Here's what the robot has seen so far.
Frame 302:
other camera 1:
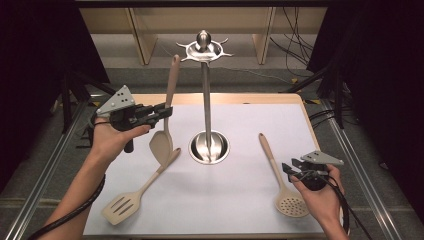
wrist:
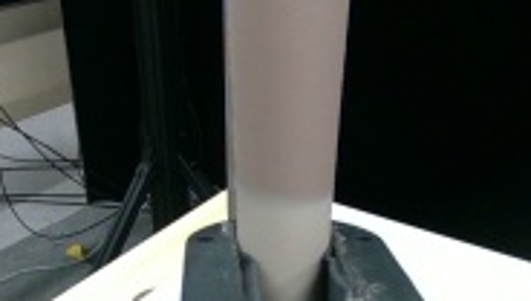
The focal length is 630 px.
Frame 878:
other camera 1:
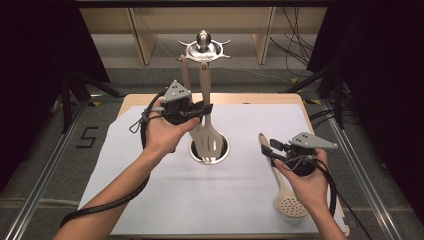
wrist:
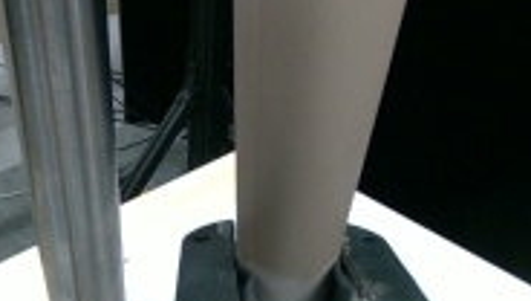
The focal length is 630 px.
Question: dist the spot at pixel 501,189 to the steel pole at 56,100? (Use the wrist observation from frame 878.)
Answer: ~1.16 meters

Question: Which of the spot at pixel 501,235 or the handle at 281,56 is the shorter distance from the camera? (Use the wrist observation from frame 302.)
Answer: the handle at 281,56

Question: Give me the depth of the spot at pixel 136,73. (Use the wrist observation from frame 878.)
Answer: ~1.65 meters

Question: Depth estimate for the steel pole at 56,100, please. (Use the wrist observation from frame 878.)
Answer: ~0.11 meters

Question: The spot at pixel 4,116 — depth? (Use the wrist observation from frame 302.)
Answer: ~1.83 meters

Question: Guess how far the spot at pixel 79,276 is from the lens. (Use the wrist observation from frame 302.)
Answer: ~1.75 meters

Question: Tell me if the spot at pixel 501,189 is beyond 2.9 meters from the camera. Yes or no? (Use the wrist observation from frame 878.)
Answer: no

